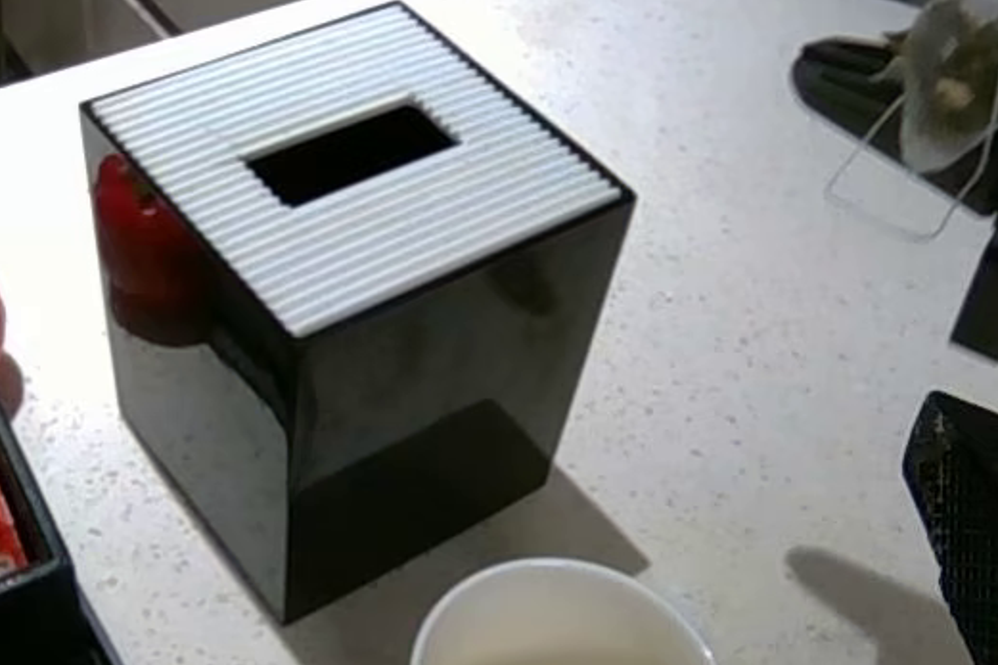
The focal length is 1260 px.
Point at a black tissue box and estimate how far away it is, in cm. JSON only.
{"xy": [359, 229], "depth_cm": 38.3}
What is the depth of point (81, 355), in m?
0.549
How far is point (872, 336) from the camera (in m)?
0.588
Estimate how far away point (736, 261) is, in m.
0.612
